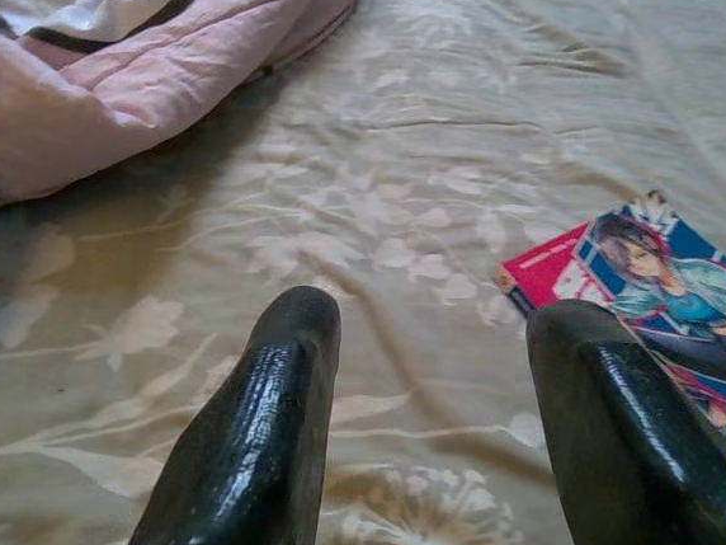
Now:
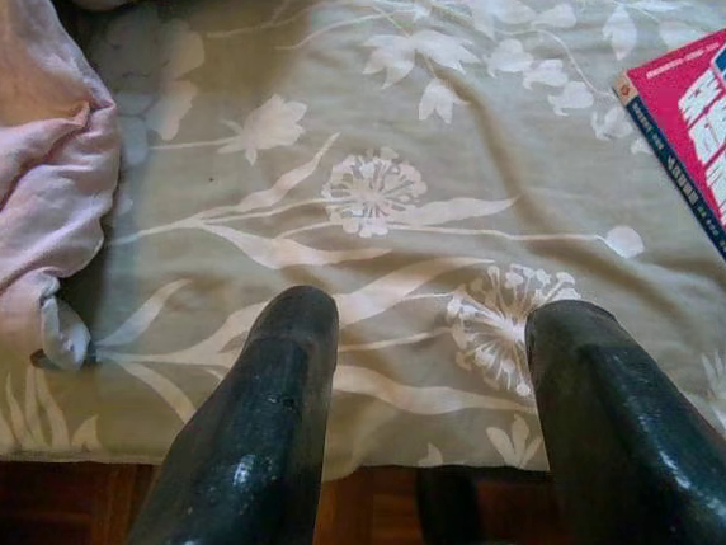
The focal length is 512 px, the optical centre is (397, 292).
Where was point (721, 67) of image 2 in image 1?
[582, 258]
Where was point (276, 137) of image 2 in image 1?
[146, 340]
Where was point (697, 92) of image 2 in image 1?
[567, 279]
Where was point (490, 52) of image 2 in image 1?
[374, 249]
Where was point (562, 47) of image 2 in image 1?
[441, 244]
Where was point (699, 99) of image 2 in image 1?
[571, 286]
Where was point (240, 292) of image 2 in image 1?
[77, 535]
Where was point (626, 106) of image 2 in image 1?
[507, 294]
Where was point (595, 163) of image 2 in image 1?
[487, 350]
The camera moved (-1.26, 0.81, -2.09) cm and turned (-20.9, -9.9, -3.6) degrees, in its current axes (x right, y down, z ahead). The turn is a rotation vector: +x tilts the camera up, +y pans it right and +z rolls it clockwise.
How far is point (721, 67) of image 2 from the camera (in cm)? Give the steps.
Match in image 1: (582, 258)
Lens distortion: small
Corrected for the turn = (582, 258) rotated by (20.9, 9.9, 3.6) degrees = (724, 61)
Disparity in y = 61 - 67 = -6 px, too small to triangulate
Depth by eye ≈ 29.1 cm
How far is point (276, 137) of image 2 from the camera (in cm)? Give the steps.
Match in image 1: (146, 340)
Lens distortion: small
Corrected for the turn = (146, 340) rotated by (20.9, 9.9, 3.6) degrees = (245, 139)
Disparity in x = 245 - 276 = -31 px
Pixels from centre = 245 - 397 = -152 px
Depth = (focal length × move right - pixels from centre × move ahead) / disparity = (512 × (-1.26) - (-152) × (-2.09)) / (-31) = (-645.12 - 317.68) / (-31) = -962.8 / (-31) = 31.1 cm
